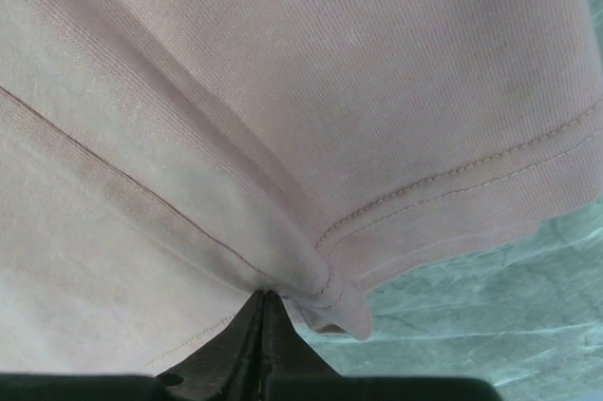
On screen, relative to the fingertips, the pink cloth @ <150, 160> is higher.
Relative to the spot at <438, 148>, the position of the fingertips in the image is lower.
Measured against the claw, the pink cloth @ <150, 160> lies left.
